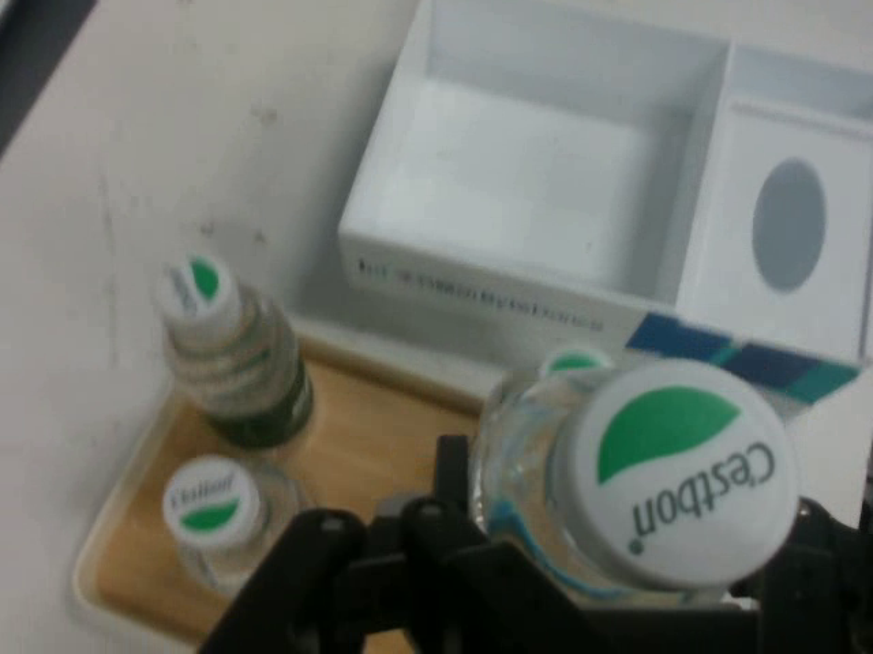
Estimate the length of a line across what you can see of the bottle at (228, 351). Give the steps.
True span ≈ 5.4 cm
Edges: (176, 378), (287, 322)
Span in the image = sqrt((287 - 176)^2 + (378 - 322)^2) = 124 px
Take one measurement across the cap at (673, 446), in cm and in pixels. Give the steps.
True span ≈ 3.3 cm
Edges: (673, 361), (673, 587)
Span in the image = 587 - 361 = 226 px
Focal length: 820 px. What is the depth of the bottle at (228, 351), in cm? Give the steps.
Distance = focal length * true span / span in the image = 820 * 5.4 / 124 = 35.7 cm
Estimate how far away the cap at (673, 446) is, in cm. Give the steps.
Distance = focal length * true span / span in the image = 820 * 3.3 / 226 = 12.0 cm
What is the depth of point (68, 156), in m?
0.558
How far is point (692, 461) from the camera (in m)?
0.121
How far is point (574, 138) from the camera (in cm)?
57.0
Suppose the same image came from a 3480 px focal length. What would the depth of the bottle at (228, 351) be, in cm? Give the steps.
Distance = focal length * true span / span in the image = 3480 * 5.4 / 124 = 151.5 cm
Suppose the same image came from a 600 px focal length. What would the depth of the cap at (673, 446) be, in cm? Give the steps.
Distance = focal length * true span / span in the image = 600 * 3.3 / 226 = 8.8 cm
